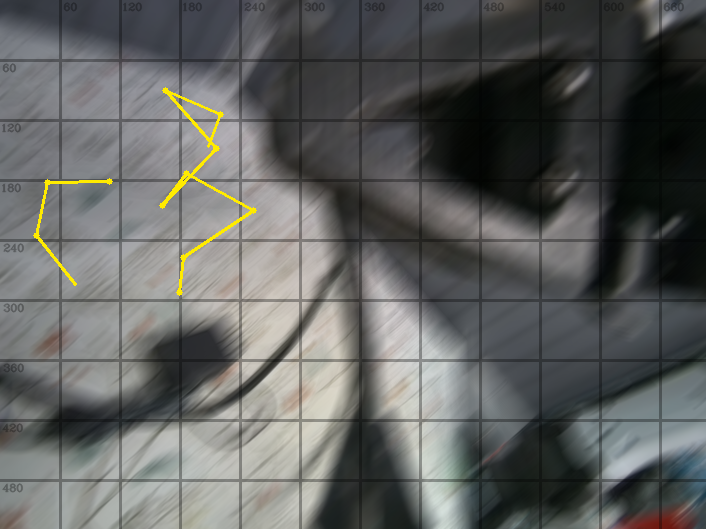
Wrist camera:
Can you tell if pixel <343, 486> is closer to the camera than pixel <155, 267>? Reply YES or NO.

YES

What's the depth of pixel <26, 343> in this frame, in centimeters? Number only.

18.6

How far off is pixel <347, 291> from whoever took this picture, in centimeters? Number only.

7.1

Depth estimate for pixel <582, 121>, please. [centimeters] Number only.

6.6

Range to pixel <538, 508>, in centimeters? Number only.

34.1

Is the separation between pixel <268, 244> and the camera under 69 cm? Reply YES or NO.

YES

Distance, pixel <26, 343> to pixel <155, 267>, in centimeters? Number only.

9.6

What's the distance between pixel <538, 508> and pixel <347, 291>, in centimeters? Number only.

43.8

